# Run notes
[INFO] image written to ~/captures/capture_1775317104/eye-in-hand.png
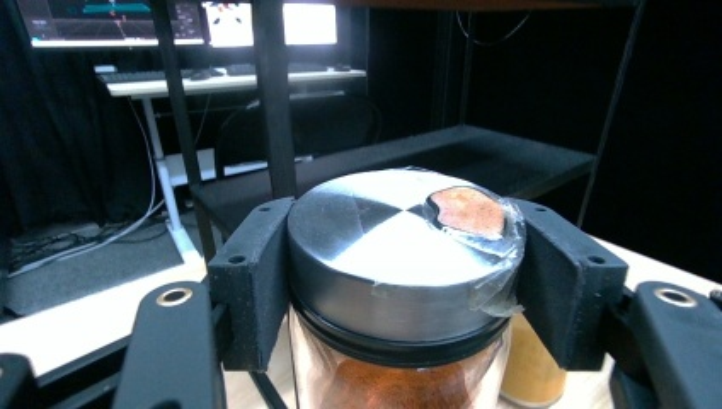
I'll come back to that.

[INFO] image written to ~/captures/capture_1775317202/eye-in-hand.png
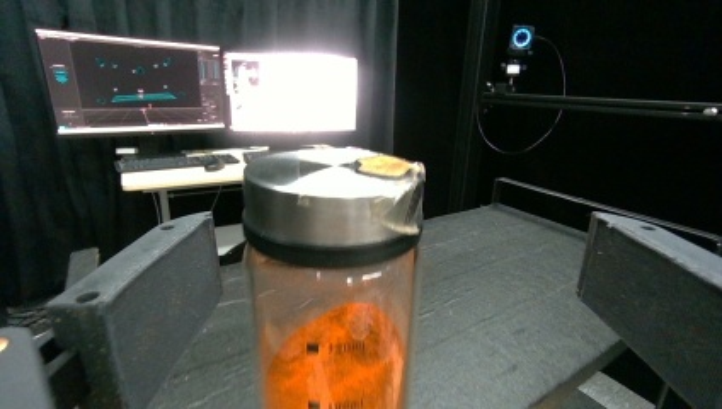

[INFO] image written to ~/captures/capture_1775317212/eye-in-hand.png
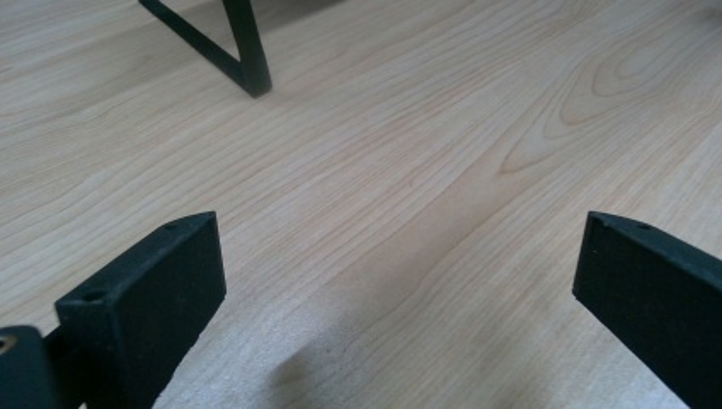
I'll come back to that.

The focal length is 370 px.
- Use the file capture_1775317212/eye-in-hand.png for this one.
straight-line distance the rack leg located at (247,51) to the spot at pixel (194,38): 0.1 m.
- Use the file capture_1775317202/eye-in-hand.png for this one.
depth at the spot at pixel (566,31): 1.2 m.
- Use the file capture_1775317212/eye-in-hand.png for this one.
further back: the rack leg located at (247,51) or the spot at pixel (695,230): The rack leg located at (247,51).
